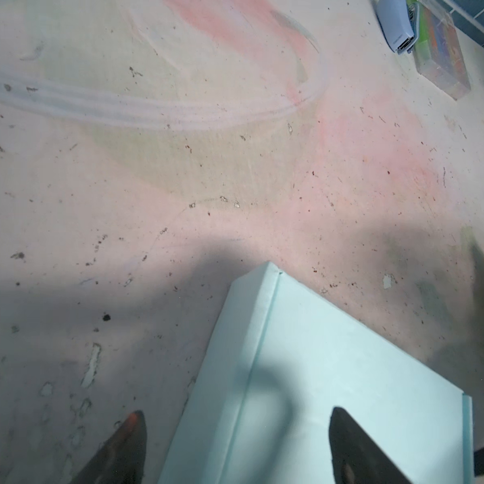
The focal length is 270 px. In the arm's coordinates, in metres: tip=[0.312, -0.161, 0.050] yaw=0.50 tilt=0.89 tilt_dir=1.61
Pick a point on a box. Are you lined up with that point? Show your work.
Box: pixel (320, 368)
Where the gripper would land, going straight down: (231, 421)
Gap right in the image ≈ 0.043 m
Gap up in the image ≈ 0.015 m
Image right, in the arm's axes = (cos(yaw), sin(yaw)) = (cos(0.50), sin(0.50)) = (0.878, 0.479)
Image up, in the arm's axes = (-sin(yaw), cos(yaw)) = (-0.479, 0.878)
Move = gap right · image right + gap up · image up = 0.043 · (0.878, 0.479) + 0.015 · (-0.479, 0.878) = (0.031, 0.034) m
Goal = tip + move = (0.312, -0.161) + (0.031, 0.034) = (0.343, -0.127) m
Length of the move = √(0.031² + 0.034²) = 0.046 m
Lined up (within 0.02 m)? 0.046 ≥ 0.02, so no
